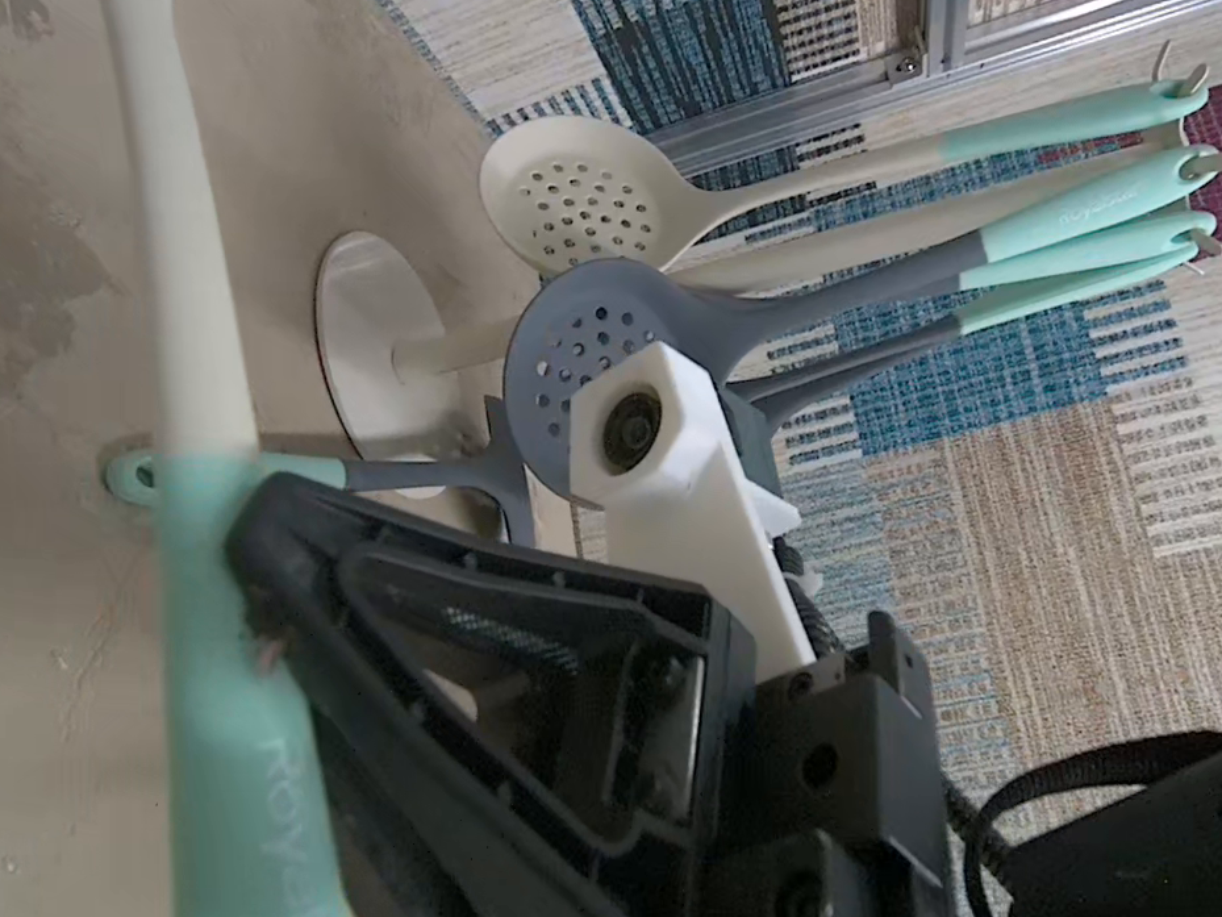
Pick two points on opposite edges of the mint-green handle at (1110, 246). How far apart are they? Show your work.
Real size ≈ 10.9 cm
Edge pixels: (962, 287), (1216, 218)
Apparent size = √((1216 - 962)² + (287 - 218)²) = 263 px
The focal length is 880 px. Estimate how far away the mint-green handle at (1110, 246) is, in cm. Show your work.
Depth = focal length × real size / apparent size = 880 × 10.9 / 263 = 36.5 cm
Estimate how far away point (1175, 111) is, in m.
0.363
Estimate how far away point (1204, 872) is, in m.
0.166
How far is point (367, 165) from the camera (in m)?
0.511
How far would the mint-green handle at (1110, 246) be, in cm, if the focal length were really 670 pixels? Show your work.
Depth = focal length × real size / apparent size = 670 × 10.9 / 263 = 27.8 cm
